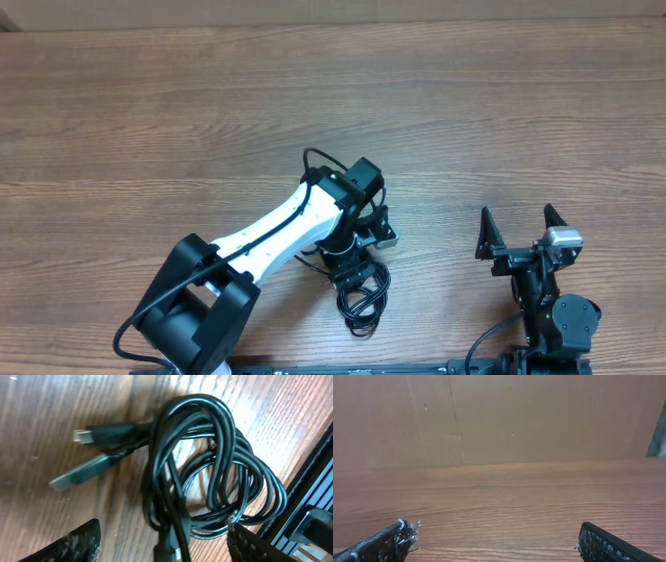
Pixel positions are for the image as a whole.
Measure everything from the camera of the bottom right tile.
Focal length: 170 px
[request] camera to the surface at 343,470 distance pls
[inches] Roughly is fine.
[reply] 28in, roughly.
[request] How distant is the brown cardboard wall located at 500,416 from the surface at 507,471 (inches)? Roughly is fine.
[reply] The distance is about 7in.
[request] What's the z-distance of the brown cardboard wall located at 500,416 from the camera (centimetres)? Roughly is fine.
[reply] It's about 58cm away.
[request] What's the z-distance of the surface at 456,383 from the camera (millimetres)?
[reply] About 542mm from the camera.
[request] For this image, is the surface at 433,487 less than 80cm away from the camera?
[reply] yes
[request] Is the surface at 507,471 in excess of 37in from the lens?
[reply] no
